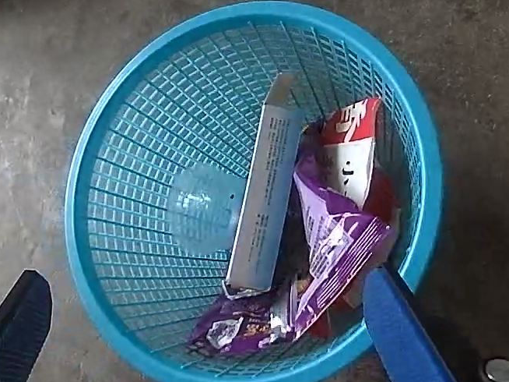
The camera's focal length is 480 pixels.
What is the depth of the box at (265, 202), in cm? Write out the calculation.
True span ≈ 15.9 cm
Edge pixels: (245, 295), (292, 78)
Apparent span = √((292 − 245)² + (295 − 78)²) = 222 px
Depth = focal length × true span / apparent span = 480 × 15.9 / 222 = 34.4 cm
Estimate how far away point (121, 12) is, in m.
0.669
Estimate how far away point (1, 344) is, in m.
0.082
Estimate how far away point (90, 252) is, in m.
0.322
